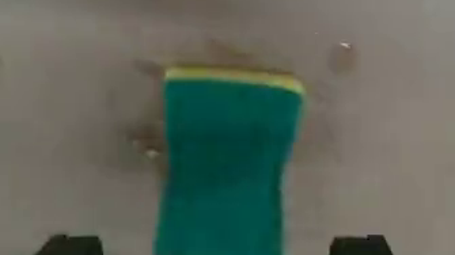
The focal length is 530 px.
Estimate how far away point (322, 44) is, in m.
0.282
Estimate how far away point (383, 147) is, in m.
0.305
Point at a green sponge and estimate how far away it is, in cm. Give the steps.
Position in the image: (230, 118)
Edges: (168, 162), (283, 171)
Apparent size = sqrt((283 - 168)^2 + (171 - 162)^2) = 115 px
Physical size ≈ 5.9 cm
Distance from the camera = focal length * physical size / apparent size = 530 * 5.9 / 115 = 27.2 cm
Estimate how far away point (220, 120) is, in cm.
26.6
